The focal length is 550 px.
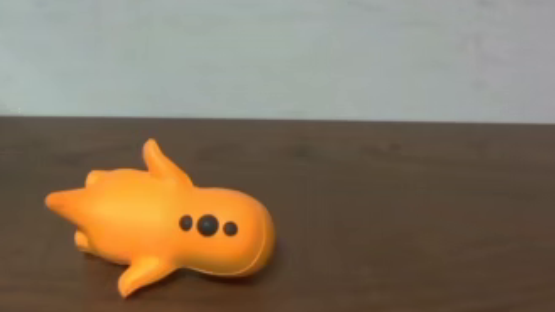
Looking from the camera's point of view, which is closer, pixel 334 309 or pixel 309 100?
pixel 334 309

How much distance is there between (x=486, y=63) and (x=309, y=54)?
0.19 metres

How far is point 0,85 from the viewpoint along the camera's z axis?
57.7cm

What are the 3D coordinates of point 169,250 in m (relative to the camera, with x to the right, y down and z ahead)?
(-0.068, 0.060, 0.340)

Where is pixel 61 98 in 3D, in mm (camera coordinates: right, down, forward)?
(-245, -66, 596)

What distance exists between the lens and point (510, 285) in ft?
1.30

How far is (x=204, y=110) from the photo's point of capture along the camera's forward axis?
0.63 meters

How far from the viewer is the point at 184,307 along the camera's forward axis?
34.2cm

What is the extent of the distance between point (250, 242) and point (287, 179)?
17.0 centimetres

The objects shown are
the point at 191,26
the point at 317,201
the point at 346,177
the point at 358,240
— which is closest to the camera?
the point at 358,240

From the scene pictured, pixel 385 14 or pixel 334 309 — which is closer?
pixel 334 309

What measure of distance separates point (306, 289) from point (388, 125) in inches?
12.27

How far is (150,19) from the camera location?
572 millimetres

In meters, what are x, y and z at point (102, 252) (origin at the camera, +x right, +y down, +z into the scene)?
(-0.119, 0.065, 0.357)

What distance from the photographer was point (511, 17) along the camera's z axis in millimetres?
619

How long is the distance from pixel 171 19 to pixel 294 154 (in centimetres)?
19.2

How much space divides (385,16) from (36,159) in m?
0.39

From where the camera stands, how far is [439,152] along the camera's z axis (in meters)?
0.58

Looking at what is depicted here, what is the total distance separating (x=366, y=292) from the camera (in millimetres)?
373

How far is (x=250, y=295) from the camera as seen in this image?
359 mm

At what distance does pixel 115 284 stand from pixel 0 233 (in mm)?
113

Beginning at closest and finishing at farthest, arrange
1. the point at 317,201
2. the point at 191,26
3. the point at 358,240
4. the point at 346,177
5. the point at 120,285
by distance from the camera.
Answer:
the point at 120,285 < the point at 358,240 < the point at 317,201 < the point at 346,177 < the point at 191,26
